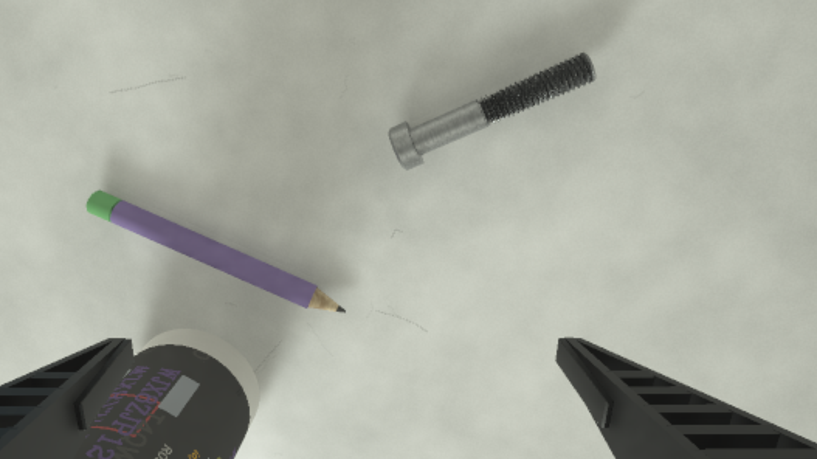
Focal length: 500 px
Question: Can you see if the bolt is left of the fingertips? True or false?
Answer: False.

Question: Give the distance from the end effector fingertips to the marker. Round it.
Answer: Distance from the claw tips to the marker is estimated at 13 cm.

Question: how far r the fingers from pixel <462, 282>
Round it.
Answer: Straight-line range from the fingertips to pixel <462, 282>: 12 cm.

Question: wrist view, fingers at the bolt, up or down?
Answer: In my own camera frame, to point at the bolt I have to go up.

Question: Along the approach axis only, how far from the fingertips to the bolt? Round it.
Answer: The gripper's remaining advance to be level with the bolt is 9 cm.

